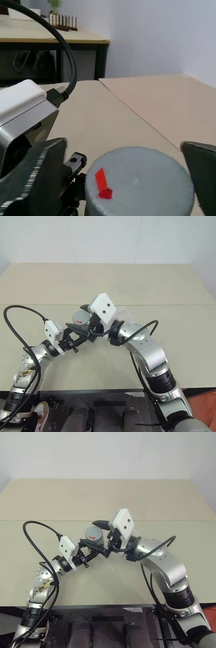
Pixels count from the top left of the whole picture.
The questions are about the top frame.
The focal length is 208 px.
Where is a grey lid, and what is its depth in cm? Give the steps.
Pixel: (138, 190)
Opposite edges: (85, 183), (193, 204)
Apparent span = √((193 − 85)² + (204 − 183)²) = 110 px
Real span ≈ 4.2 cm
Distance = focal length × real span / apparent span = 208 × 4.2 / 110 = 7.9 cm
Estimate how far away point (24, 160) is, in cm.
7.3
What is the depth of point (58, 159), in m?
0.092
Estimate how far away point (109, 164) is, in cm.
9.0
